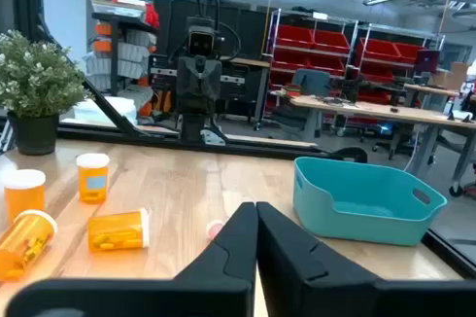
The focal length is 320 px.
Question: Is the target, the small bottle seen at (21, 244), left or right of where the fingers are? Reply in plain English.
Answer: My answer: left.

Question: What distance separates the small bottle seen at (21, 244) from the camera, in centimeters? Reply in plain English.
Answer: About 31.1 centimeters.

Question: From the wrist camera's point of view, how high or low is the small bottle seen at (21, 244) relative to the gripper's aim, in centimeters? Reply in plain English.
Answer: Move 13.2 centimeters down.

